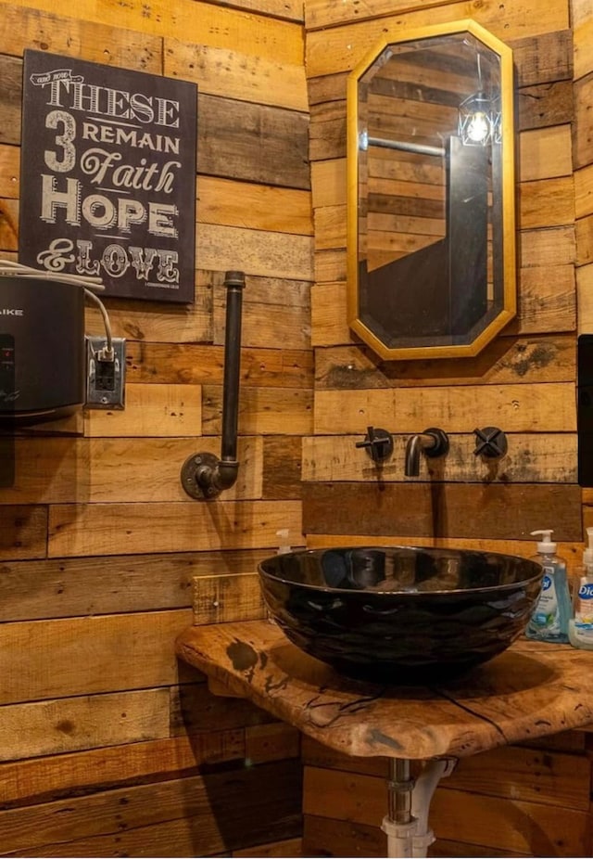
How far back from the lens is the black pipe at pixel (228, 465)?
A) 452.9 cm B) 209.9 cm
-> B) 209.9 cm
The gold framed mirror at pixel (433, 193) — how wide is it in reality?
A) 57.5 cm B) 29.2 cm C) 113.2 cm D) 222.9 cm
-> B) 29.2 cm
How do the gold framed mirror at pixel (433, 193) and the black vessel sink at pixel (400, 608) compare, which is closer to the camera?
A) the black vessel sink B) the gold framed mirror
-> A) the black vessel sink
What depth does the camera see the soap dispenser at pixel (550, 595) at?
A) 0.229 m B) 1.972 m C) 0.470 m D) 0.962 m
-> B) 1.972 m
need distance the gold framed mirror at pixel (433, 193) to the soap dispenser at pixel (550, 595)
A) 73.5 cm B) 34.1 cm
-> A) 73.5 cm
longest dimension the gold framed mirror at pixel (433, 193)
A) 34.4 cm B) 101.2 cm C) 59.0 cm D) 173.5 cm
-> C) 59.0 cm
